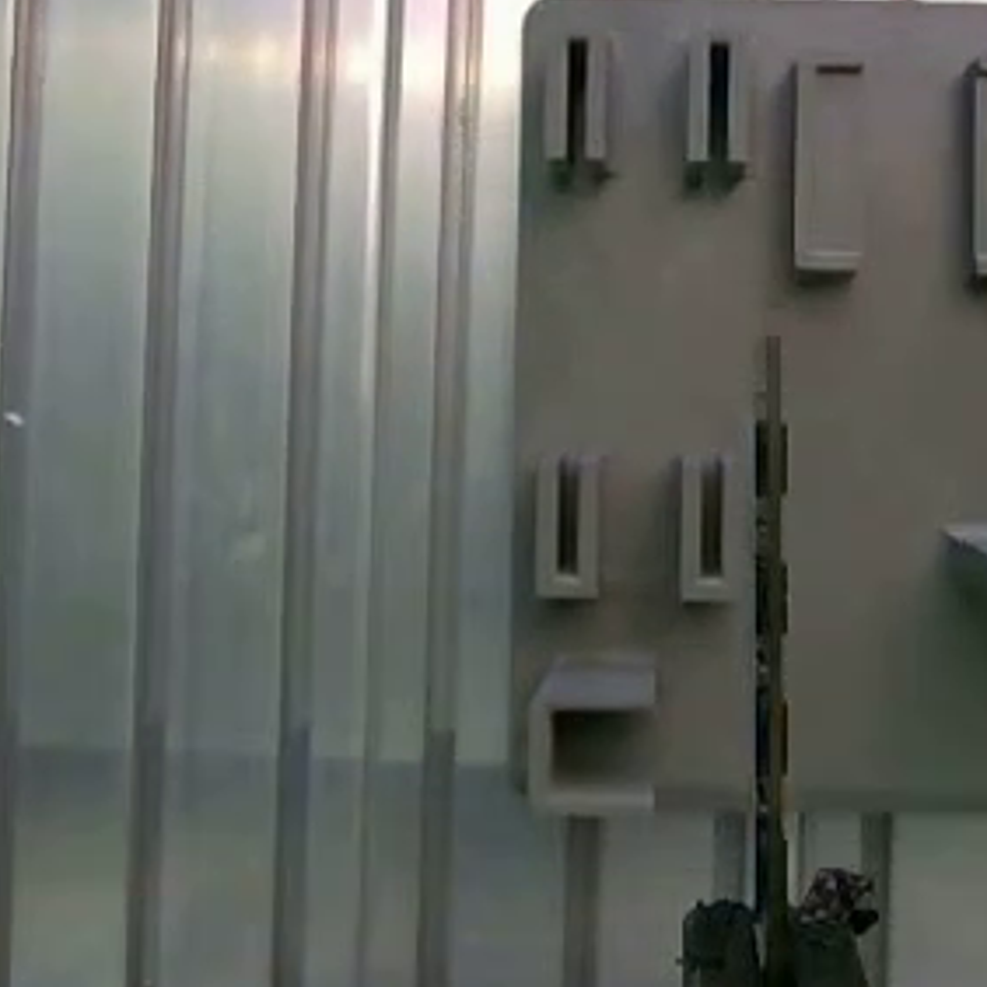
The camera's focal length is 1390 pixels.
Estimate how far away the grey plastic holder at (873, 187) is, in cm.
37.3
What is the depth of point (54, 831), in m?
0.373
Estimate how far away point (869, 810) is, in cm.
37.1
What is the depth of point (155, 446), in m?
0.375
